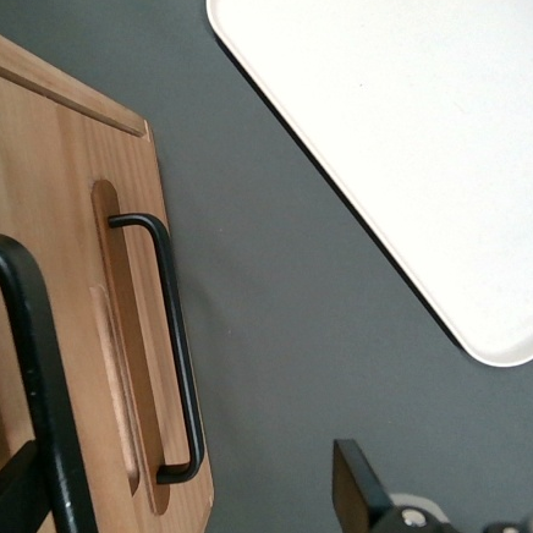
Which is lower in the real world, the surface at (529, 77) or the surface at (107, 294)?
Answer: surface at (529, 77)
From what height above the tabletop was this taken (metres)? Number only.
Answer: 0.394
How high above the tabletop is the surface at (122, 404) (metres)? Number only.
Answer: 0.161
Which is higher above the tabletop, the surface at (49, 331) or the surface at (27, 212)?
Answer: surface at (49, 331)
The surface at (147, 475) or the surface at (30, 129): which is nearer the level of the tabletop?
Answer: surface at (147, 475)
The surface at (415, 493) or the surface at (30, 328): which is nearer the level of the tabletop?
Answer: surface at (415, 493)
